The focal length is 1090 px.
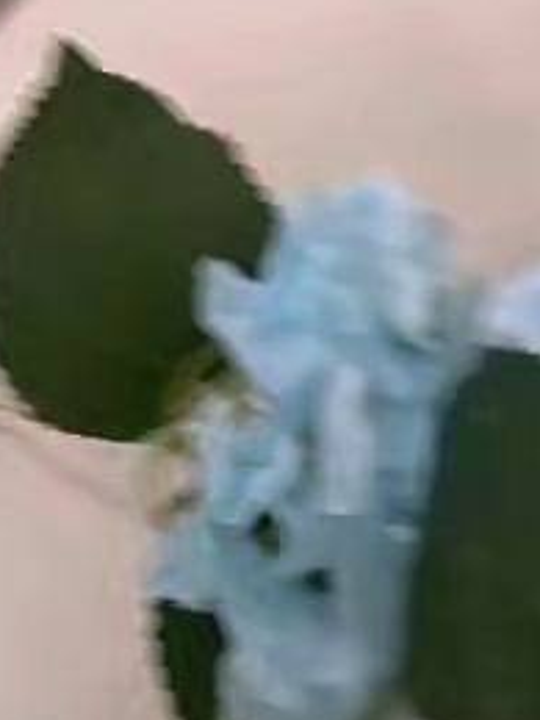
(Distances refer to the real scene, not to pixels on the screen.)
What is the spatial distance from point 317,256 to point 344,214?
0.064ft

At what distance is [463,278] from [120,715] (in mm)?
192

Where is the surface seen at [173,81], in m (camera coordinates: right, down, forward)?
(-0.044, -0.128, 0.522)

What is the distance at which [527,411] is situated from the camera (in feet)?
0.724

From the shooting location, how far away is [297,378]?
0.266 m

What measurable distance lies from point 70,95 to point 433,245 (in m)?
0.101

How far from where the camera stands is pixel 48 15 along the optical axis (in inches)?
24.37

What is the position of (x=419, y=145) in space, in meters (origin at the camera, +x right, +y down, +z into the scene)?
(0.056, -0.080, 0.408)

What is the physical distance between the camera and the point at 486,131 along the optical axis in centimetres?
39.0

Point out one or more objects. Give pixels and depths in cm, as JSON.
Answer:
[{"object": "blue flowers", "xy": [330, 455], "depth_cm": 25.5}]

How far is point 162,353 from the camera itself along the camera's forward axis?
0.998 ft

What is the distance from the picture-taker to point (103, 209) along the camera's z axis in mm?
288

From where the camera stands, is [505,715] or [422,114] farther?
[422,114]

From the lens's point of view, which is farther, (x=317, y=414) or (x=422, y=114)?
(x=422, y=114)

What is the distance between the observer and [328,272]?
0.271 meters

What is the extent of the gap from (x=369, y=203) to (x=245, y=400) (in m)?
0.065

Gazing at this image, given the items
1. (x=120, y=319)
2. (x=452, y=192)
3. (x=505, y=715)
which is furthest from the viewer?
(x=452, y=192)

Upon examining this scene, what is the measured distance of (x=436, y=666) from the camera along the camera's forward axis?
0.778ft
